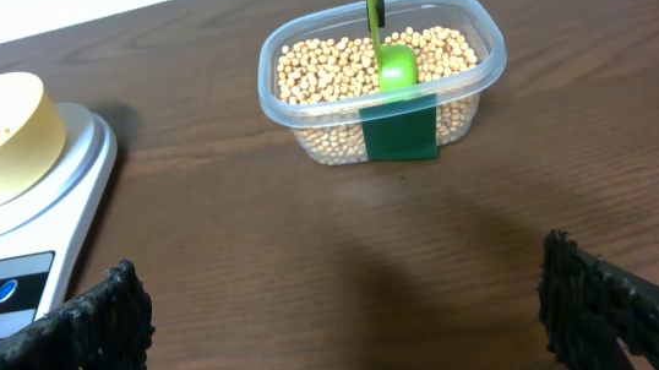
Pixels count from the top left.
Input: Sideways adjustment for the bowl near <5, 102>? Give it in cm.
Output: 27.7 centimeters left
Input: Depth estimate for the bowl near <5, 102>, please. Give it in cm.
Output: 33.5 centimeters
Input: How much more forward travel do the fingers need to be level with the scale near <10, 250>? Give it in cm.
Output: 15.0 centimeters
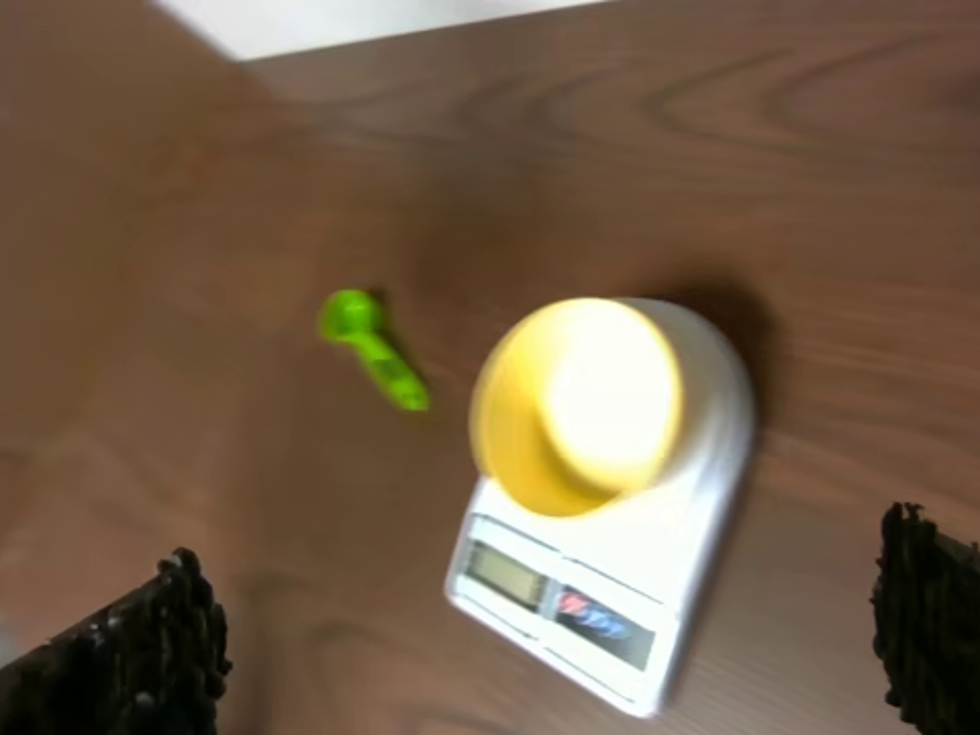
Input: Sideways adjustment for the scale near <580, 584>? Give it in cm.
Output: 3.0 centimeters right
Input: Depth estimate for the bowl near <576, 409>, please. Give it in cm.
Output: 39.0 centimeters
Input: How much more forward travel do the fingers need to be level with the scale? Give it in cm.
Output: 22.2 centimeters
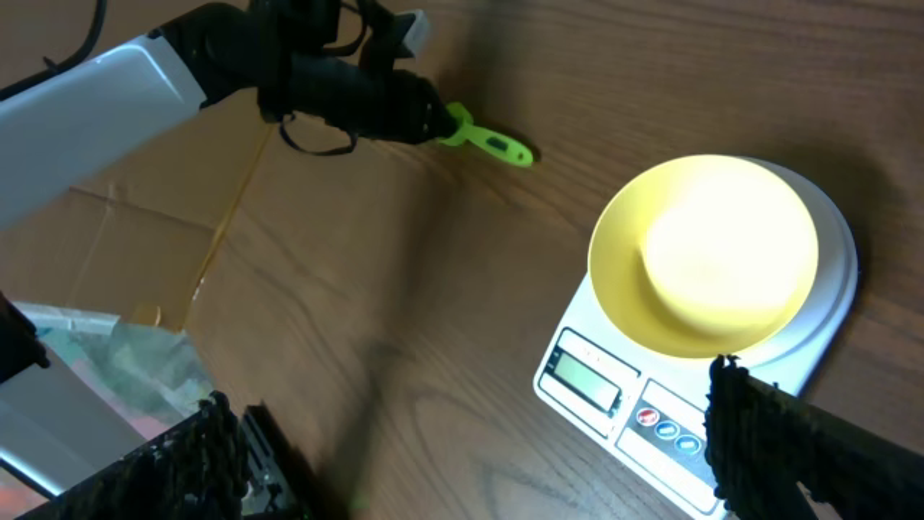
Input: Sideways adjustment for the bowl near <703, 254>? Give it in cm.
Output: 15.4 centimeters right
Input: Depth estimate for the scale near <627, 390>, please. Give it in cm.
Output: 32.7 centimeters
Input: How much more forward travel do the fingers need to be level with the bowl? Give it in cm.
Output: 19.7 centimeters
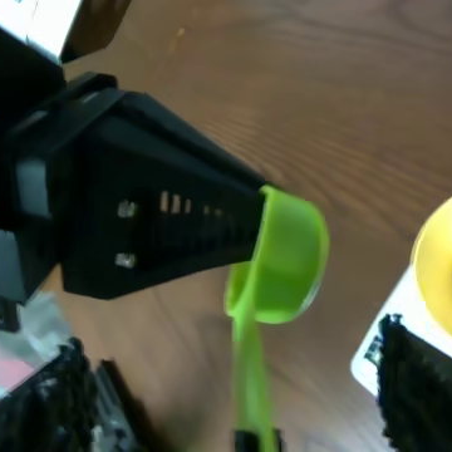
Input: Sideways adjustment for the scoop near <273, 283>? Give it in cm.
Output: 1.7 centimeters right
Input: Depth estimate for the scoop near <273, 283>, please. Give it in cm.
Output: 13.0 centimeters
